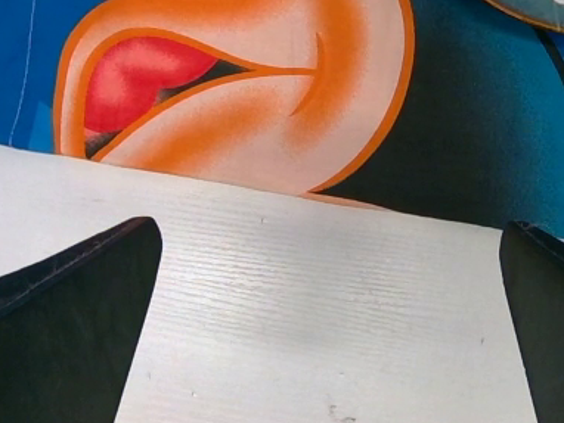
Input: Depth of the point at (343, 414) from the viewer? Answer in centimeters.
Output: 31.8
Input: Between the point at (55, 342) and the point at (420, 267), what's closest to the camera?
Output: point at (55, 342)
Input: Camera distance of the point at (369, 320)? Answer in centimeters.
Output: 30.8
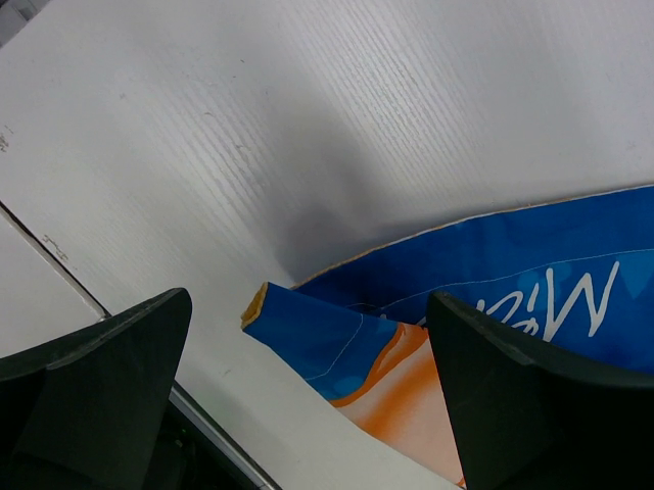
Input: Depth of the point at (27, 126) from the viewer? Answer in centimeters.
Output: 21.9
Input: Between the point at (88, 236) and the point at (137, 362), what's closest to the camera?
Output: point at (137, 362)
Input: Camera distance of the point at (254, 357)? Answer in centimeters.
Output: 26.9
